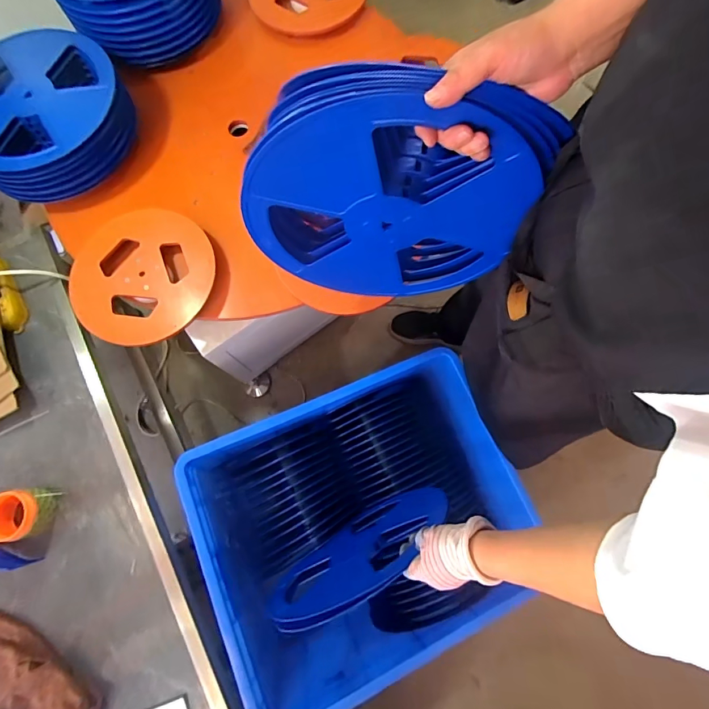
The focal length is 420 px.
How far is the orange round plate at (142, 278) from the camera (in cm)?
78.5
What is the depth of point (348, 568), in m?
0.657
